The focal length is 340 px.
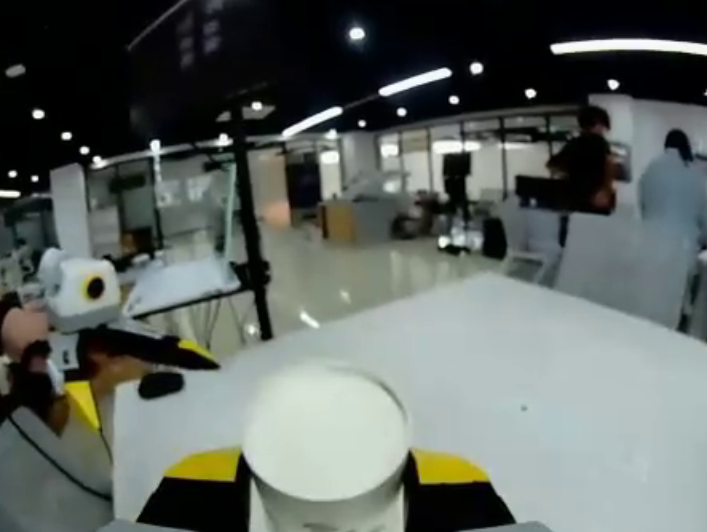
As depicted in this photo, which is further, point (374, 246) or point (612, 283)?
point (374, 246)

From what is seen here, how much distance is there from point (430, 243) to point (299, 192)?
2.552 meters

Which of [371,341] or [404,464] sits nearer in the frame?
[404,464]

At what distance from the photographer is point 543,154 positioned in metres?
5.185

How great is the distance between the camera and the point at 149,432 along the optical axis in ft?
1.396

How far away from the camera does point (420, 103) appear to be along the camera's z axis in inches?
228.47

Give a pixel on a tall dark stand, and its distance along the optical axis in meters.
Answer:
[251,218], 0.826 meters

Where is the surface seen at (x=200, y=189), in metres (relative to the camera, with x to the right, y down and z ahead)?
(-2.975, -1.581, 6.101)

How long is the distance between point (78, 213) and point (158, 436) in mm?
7275

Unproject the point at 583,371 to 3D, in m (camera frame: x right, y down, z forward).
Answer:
(0.457, 0.189, 0.531)

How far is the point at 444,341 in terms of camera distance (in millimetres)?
710

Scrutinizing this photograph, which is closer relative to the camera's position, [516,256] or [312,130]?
[516,256]

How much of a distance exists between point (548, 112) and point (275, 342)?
6.311 meters

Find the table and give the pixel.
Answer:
(562, 393)

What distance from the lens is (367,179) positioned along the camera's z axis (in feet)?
19.534

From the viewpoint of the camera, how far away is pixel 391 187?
19.950 ft

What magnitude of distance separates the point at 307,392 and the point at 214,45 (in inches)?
28.77

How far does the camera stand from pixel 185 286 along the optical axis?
2.300ft

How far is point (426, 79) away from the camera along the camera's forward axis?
413.9 cm
